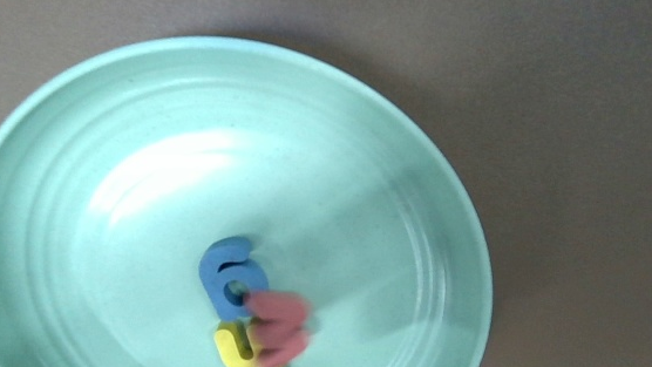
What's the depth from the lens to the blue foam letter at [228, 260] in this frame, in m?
I'd estimate 0.18m.
